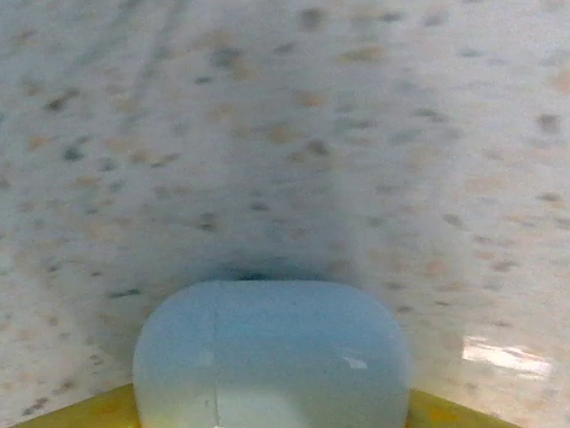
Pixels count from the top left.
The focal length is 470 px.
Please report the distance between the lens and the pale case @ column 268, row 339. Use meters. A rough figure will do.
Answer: From the viewpoint of this photo, the pale case @ column 268, row 339 is 0.06 m away.
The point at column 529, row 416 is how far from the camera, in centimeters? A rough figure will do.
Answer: Seen from the camera, the point at column 529, row 416 lies at a depth of 9 cm.
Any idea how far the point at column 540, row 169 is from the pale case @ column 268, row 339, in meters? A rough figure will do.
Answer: The distance of the point at column 540, row 169 from the pale case @ column 268, row 339 is about 0.05 m.
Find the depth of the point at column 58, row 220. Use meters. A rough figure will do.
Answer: The range from the camera to the point at column 58, row 220 is 0.08 m.
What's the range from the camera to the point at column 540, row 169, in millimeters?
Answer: In this image, the depth of the point at column 540, row 169 is roughly 79 mm.
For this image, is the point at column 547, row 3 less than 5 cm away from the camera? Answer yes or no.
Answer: no
